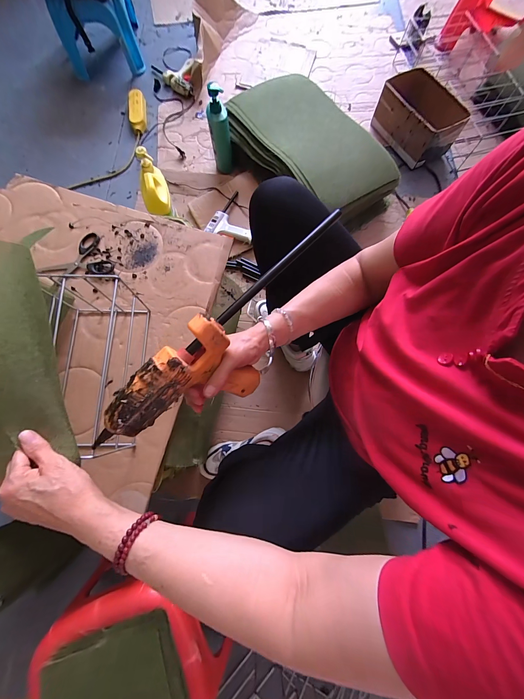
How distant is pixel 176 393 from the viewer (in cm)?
30.4

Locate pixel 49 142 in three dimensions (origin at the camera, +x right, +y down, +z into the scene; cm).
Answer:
(-79.4, -77.7, 100.2)

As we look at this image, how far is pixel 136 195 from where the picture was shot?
0.98m

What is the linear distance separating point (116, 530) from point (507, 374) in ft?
1.18

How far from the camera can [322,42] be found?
1181mm

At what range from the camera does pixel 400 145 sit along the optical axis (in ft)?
3.34

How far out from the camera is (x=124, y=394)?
11.07 inches

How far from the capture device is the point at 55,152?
1011mm

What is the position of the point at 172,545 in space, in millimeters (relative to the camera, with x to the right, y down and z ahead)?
(-87, 189, 258)

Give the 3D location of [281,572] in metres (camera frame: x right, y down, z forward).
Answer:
(0.018, 0.210, 0.252)

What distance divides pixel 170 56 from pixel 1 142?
78.1 centimetres

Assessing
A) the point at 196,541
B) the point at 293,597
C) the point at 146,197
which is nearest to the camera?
the point at 293,597

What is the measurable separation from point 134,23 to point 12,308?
161.9cm

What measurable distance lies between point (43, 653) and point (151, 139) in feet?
4.75

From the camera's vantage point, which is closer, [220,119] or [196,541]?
[196,541]

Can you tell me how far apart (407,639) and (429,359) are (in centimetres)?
21.1

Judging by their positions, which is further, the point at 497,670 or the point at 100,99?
the point at 100,99

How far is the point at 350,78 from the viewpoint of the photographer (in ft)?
3.77

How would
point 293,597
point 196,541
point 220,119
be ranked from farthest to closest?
point 220,119 → point 196,541 → point 293,597

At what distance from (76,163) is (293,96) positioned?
84.3cm

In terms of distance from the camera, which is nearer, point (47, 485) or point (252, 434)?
point (47, 485)

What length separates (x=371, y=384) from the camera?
32.9 cm

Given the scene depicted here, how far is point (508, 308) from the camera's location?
0.654 feet
